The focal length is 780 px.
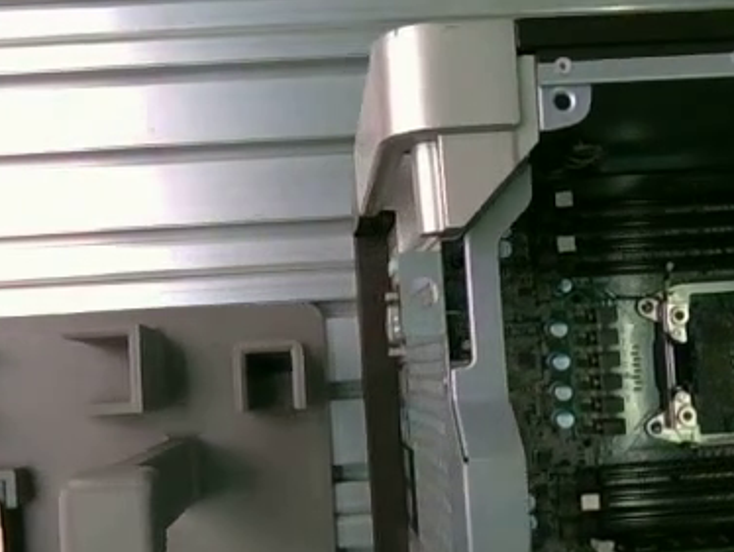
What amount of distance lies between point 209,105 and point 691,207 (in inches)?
9.22

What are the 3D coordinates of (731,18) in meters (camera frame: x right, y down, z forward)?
(0.099, -0.070, 0.224)

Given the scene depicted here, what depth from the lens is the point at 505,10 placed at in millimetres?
401

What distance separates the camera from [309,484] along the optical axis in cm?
36.1

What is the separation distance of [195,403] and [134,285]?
0.064 metres

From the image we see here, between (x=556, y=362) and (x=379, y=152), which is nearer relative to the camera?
(x=379, y=152)

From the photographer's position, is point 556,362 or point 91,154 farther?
point 91,154

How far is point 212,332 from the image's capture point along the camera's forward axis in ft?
1.206

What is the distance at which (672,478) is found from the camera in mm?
357

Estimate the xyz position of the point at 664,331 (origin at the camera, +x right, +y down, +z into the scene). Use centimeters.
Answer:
(13.7, 2.6, 36.4)

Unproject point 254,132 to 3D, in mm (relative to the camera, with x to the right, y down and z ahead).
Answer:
(-55, -69, 385)

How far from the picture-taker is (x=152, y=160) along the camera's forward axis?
1.250 feet

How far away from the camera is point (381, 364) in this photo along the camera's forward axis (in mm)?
357

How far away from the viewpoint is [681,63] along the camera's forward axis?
0.728ft

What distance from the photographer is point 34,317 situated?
1.189 feet

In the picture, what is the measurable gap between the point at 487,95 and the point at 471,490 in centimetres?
10.6

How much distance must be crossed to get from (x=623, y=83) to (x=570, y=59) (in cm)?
1.6

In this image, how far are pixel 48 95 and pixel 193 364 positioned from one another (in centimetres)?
15.0

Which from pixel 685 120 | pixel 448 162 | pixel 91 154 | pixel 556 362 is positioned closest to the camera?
pixel 448 162

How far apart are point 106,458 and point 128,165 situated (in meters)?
0.141

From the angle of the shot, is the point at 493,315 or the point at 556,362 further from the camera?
the point at 556,362

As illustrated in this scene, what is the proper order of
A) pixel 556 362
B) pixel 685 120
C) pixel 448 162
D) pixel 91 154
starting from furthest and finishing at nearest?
pixel 91 154
pixel 556 362
pixel 685 120
pixel 448 162

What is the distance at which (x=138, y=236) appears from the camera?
0.375 m
